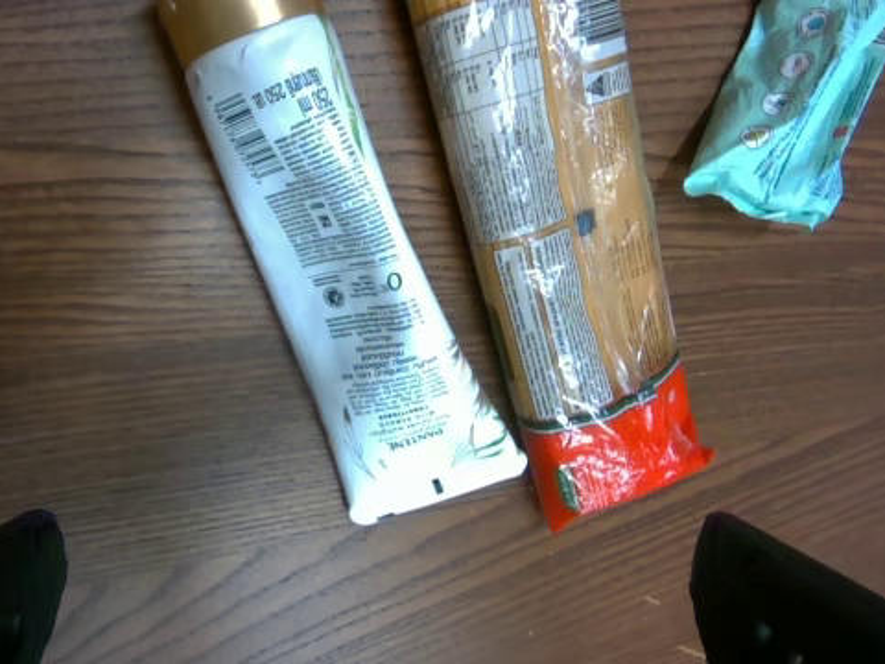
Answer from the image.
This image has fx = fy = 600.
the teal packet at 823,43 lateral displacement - 0.198 metres to the right
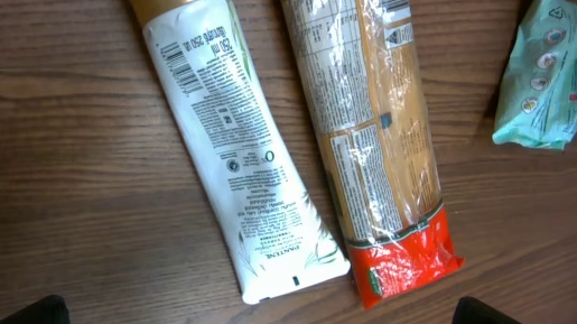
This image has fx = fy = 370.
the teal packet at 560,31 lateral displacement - 0.231 metres to the right
